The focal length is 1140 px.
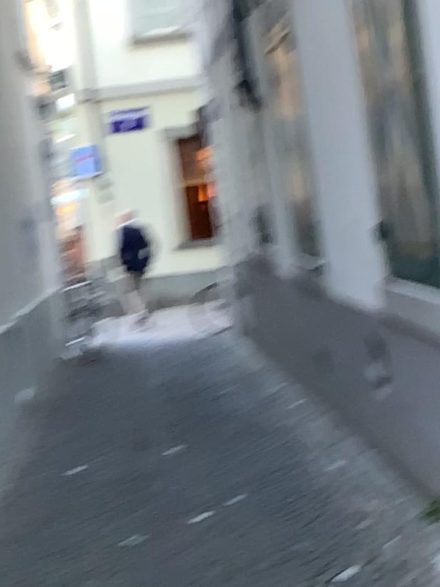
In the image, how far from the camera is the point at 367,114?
4.69m

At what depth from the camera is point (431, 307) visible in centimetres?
420

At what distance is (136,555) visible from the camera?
459cm

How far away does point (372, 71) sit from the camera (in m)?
4.54
